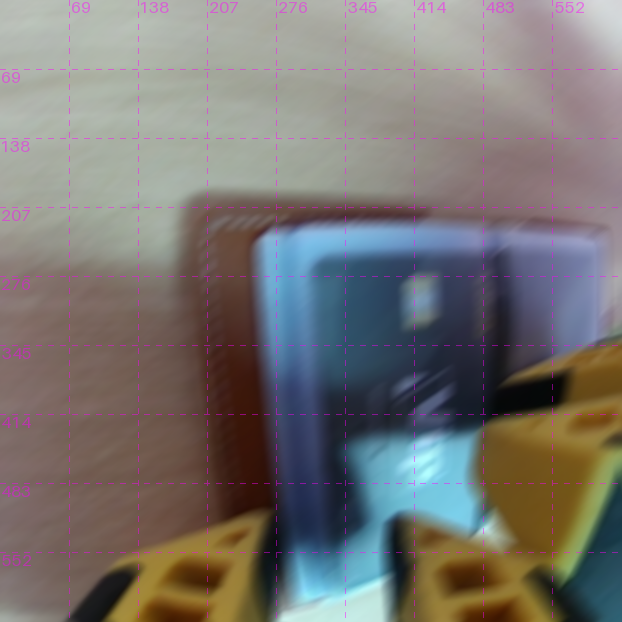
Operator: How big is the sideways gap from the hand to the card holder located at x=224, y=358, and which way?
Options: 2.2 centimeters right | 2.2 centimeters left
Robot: 2.2 centimeters left
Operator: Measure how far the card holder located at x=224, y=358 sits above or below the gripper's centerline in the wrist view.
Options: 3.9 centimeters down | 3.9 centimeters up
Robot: 3.9 centimeters up
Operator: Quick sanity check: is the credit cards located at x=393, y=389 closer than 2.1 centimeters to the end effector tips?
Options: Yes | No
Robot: No
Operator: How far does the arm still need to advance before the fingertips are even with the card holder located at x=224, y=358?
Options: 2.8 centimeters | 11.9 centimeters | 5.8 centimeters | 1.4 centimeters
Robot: 1.4 centimeters
